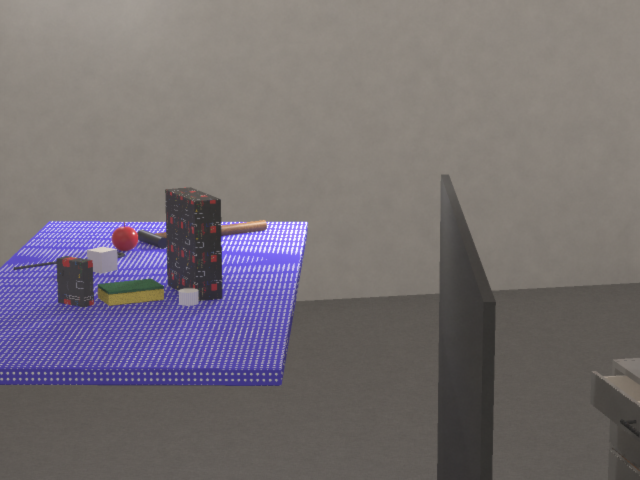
| range to the cap located at <188, 297> | 10 ft |
| further back: the block located at <103, 259> or the spot at <375, 31> | the spot at <375, 31> |
| camera proximity the spot at <170, 276> vs the spot at <627, 182> | the spot at <170, 276> |
| the box located at <194, 242> distance from lens | 10 ft |
| sensor-to-spot at <62, 267> distance | 10 ft |
| camera range to the spot at <158, 239> | 11 ft |
| point-to-point distance the box located at <194, 242>–the block located at <103, 259> | 1 ft |
| the spot at <205, 219> distance from lens | 10 ft |
